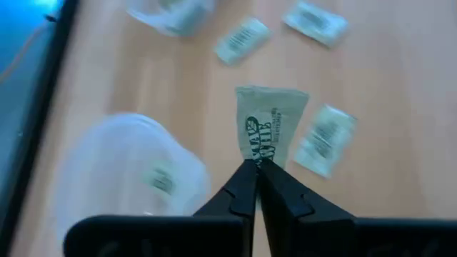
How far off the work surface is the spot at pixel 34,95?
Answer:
Approx. 1.7 centimetres
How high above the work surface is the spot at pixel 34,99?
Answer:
Approx. 1.6 centimetres
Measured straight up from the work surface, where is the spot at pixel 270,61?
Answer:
Approx. 0.0 centimetres
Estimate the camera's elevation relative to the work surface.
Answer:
Approx. 21.8 centimetres
